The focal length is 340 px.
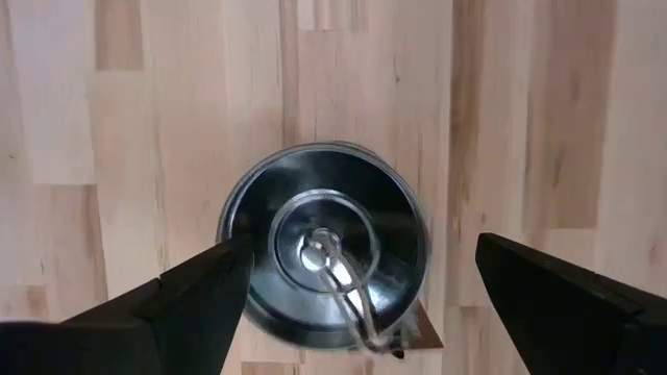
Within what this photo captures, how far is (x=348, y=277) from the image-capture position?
0.396 ft

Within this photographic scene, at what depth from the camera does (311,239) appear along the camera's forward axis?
120mm

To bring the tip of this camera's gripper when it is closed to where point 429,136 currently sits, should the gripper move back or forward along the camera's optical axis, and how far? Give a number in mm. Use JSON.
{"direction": "forward", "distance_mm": 88}

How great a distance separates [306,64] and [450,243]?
137mm

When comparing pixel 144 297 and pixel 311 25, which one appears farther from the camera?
pixel 311 25

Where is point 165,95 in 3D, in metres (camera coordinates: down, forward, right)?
(-0.057, 0.203, -0.106)

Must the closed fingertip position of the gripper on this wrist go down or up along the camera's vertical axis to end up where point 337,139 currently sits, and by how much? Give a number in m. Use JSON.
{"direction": "up", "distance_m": 0.048}

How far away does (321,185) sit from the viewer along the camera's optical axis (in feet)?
0.39

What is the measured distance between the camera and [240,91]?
7.87 inches

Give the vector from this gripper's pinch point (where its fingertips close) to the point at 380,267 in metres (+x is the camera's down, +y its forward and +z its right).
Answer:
(0.010, 0.015, 0.004)

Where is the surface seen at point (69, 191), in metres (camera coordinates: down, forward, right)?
(0.001, 0.214, -0.175)

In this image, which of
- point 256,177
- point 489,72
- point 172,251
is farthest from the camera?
point 172,251

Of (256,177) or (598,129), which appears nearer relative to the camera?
(256,177)

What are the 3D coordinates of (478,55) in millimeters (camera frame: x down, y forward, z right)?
(-76, 190, 78)

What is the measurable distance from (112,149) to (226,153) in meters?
0.07

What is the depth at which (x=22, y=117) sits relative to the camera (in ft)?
0.69

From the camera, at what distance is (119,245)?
218 mm

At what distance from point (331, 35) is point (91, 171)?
0.17m

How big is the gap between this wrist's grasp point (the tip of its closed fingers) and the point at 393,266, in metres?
0.02

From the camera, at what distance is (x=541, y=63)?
7.41 inches

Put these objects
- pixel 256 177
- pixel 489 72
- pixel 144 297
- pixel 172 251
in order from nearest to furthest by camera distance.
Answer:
pixel 144 297, pixel 256 177, pixel 489 72, pixel 172 251

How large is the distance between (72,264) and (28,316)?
51 millimetres

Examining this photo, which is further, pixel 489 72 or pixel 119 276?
pixel 119 276

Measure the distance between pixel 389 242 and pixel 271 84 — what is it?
0.12 metres

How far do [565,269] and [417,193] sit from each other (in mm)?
125

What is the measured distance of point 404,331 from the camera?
125mm

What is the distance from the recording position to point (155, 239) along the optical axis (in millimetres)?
216
